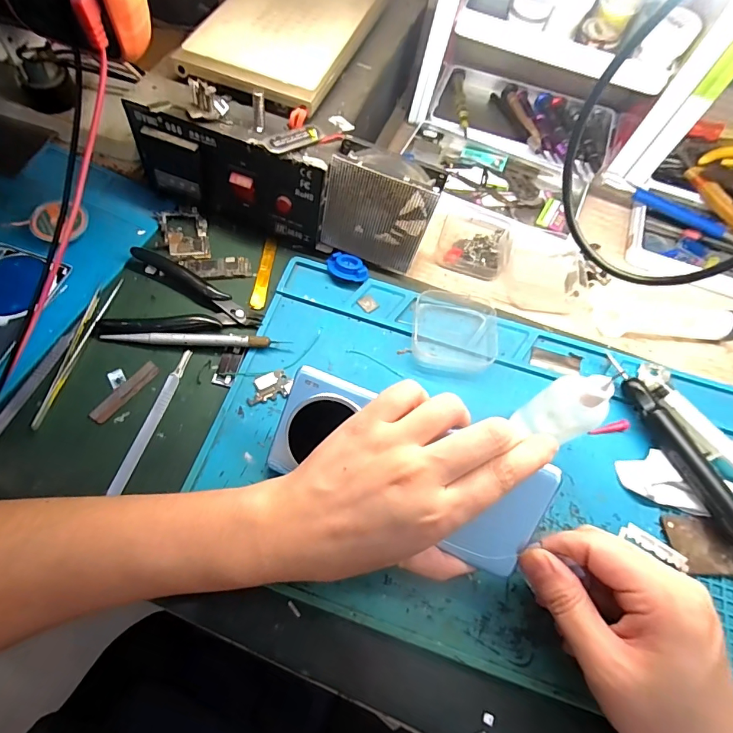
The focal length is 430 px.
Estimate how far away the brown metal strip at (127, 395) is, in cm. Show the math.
Edges: (92, 421), (155, 364)
Actual size parallel to the image plane ≈ 6.3 cm
Size in pixels = √((155 − 92)² + (421 − 364)²) = 85 px
Distance = focal length × actual size ÷ size in pixels = 430 × 6.3 ÷ 85 = 31.9 cm
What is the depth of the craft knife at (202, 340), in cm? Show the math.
Edges: (98, 337), (284, 342)
Actual size parallel to the image plane ≈ 14.4 cm
Size in pixels = √((284 − 98)² + (342 − 337)²) = 186 px
Distance = focal length × actual size ÷ size in pixels = 430 × 14.4 ÷ 186 = 33.3 cm
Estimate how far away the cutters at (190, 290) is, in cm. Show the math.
Edges: (99, 325), (261, 321)
Actual size parallel to the image plane ≈ 13.0 cm
Size in pixels = √((261 − 99)² + (325 − 321)²) = 162 px
Distance = focal length × actual size ÷ size in pixels = 430 × 13.0 ÷ 162 = 34.5 cm
